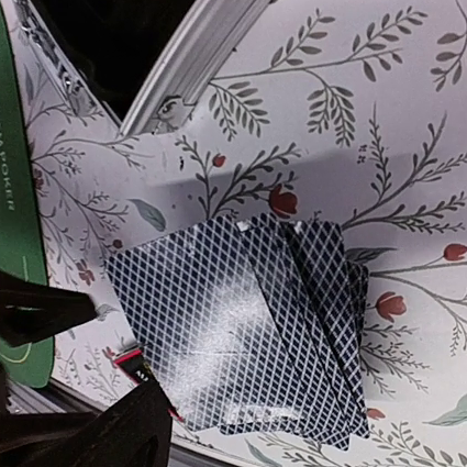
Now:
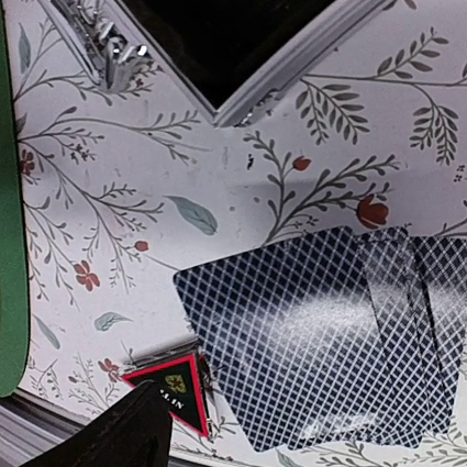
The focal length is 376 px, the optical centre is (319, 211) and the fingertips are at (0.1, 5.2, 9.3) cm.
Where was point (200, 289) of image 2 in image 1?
[124, 273]
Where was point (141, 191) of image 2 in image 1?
[112, 197]
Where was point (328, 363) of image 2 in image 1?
[237, 349]
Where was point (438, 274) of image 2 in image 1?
[317, 260]
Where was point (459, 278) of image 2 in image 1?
[336, 265]
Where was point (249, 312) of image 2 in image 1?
[164, 295]
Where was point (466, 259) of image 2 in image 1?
[338, 244]
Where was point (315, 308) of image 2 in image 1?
[217, 294]
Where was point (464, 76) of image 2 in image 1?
[354, 50]
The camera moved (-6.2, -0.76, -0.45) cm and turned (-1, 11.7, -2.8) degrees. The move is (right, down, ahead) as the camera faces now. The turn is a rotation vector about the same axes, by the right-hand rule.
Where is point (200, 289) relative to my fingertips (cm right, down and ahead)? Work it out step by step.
In image 1: (124, 273)
Lens distortion: too large to triangulate
Estimated depth ~ 11.5 cm
Right of the camera ~ -3.8 cm
Down from the camera ~ 2.5 cm
From the fingertips = (right, down, depth) - fingertips = (-3.8, 2.5, 11.5) - (0.1, 5.2, 9.3) = (-3.9, -2.7, 2.2) cm
Between the fingers? no
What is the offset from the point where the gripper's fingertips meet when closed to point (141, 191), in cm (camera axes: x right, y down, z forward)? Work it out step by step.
In image 1: (112, 197)
Lens distortion: too large to triangulate
Estimated depth ~ 15.6 cm
Right of the camera ~ -8.0 cm
Down from the camera ~ -0.9 cm
From the fingertips = (right, down, depth) - fingertips = (-8.0, -0.9, 15.6) - (0.1, 5.2, 9.3) = (-8.1, -6.1, 6.3) cm
Between the fingers? no
